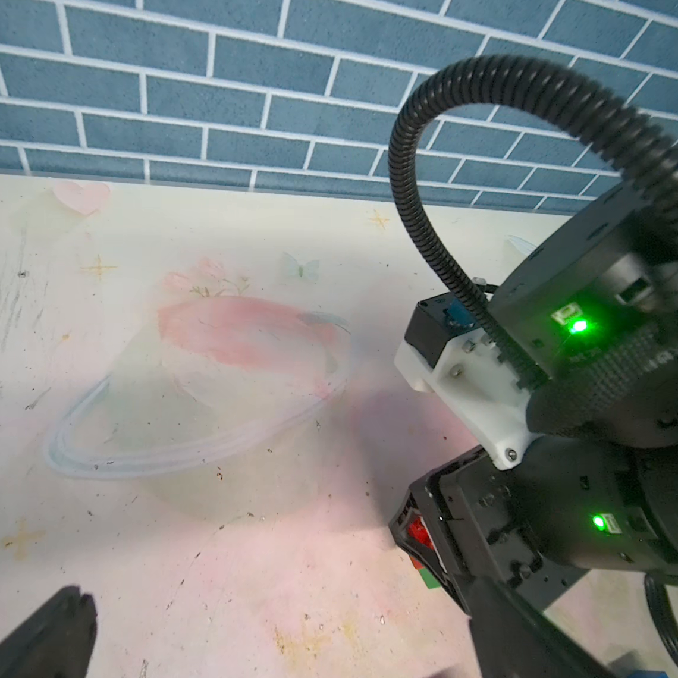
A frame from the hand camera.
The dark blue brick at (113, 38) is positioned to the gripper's left.
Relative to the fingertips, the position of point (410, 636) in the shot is lower.
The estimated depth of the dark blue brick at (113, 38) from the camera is 34 cm.
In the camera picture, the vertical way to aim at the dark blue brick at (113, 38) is up.
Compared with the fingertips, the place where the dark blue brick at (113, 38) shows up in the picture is higher.
